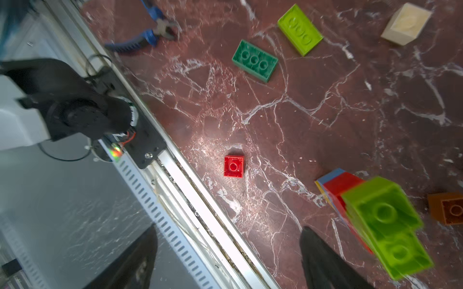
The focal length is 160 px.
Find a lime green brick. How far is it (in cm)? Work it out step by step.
Location: (296, 26)
Edge pixels: (285, 13), (313, 47)
Span in pixels = √((313 - 285)² + (47 - 13)²) = 44 px
True span ≈ 6.5 cm
Depth = focal length · true span / span in pixels = 160 · 6.5 / 44 = 23.6 cm
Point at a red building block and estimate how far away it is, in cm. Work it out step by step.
Location: (234, 170)
Edge pixels: (224, 165), (244, 167)
Span in pixels = √((244 - 224)² + (167 - 165)²) = 20 px
True span ≈ 3.4 cm
Depth = focal length · true span / span in pixels = 160 · 3.4 / 20 = 27.2 cm
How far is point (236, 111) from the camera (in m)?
0.28
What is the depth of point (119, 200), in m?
0.34
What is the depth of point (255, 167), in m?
0.28
